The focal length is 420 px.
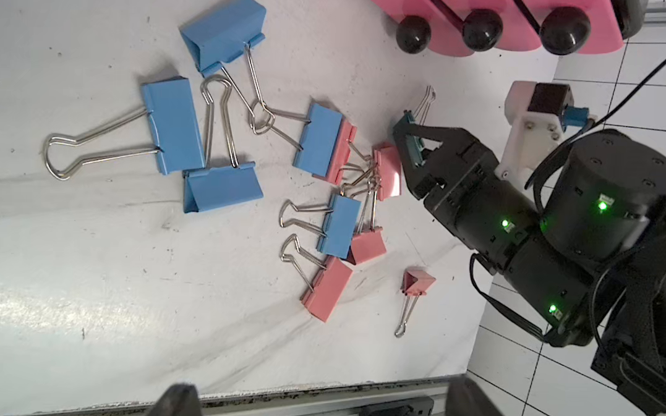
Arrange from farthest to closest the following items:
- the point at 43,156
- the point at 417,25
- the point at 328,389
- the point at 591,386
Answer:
the point at 591,386 > the point at 328,389 > the point at 417,25 > the point at 43,156

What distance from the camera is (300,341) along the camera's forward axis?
40.3 centimetres

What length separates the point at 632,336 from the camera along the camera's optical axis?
0.259 meters

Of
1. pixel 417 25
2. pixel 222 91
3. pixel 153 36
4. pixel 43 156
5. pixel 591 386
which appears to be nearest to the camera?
pixel 43 156

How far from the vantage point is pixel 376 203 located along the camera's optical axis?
443mm

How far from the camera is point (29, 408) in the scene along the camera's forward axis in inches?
8.97

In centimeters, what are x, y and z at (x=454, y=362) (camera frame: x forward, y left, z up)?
(74.4, -20.1, -23.8)

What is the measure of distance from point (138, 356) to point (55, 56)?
179mm

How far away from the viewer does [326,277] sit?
38.5cm

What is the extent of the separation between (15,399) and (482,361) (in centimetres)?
80.3

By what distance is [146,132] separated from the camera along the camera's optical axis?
234 mm

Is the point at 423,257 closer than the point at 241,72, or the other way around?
the point at 241,72

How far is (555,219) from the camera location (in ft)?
0.886

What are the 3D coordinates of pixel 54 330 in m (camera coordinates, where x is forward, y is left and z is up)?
(0.226, 0.153, -0.062)

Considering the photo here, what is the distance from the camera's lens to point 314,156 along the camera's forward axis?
333 millimetres

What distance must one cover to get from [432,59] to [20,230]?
1.336 ft

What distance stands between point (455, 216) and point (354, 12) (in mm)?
179

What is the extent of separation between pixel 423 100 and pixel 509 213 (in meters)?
0.190

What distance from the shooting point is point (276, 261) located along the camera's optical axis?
0.348 metres

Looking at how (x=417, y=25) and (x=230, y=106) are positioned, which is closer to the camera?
(x=230, y=106)

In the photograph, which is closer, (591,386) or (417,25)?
(417,25)

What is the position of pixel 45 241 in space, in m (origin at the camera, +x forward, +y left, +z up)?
(0.209, 0.149, -0.016)

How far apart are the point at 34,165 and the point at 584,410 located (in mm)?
848
